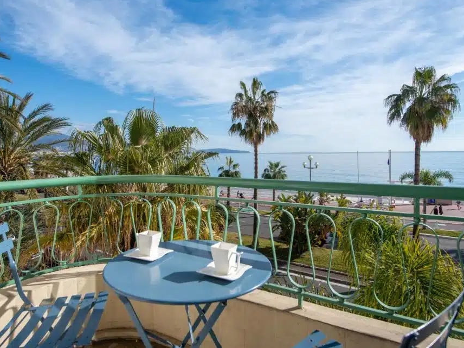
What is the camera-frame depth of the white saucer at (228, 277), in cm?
161.4
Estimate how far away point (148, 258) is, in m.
1.90
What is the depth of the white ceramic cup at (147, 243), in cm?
188.0
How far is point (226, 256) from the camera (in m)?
1.58
